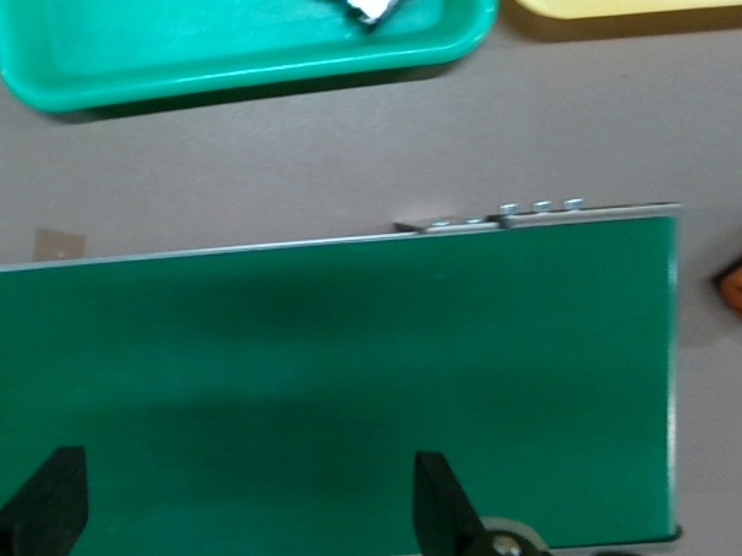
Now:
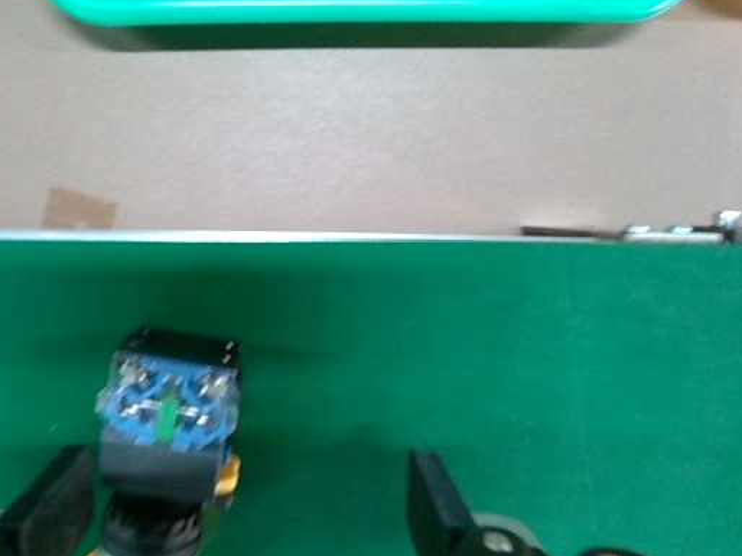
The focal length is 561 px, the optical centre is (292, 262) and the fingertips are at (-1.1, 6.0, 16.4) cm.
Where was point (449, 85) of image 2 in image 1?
[323, 121]
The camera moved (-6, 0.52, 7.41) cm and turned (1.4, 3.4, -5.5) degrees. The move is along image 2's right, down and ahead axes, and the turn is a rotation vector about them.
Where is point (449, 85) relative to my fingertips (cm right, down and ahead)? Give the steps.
Same point in image 1: (323, 121)
Lens distortion: small
Corrected for the turn = (323, 121) rotated by (-1.4, -3.4, 5.5) degrees = (302, 138)
Disparity in x = 302 - 449 = -147 px
Pixels from centre = 302 - 292 = 10 px
Depth = (focal length × move right - pixels from centre × move ahead) / disparity = (561 × (-6) - 10 × 7.41) / (-147) = (-3366 - 74.1) / (-147) = -3440.1 / (-147) = 23.4 cm
Right of the camera = (x - centre x) × depth / focal length = (449 - 292) × 23.4 / 561 = 6.5 cm
Down from the camera = (y - centre y) × depth / focal length = (85 - 262) × 23.4 / 561 = -7.4 cm
Offset = (right, down, depth) - fingertips = (6.5, -7.4, 23.4) - (-1.1, 6.0, 16.4) = (7.6, -13.4, 7.0) cm
Between the fingers? no
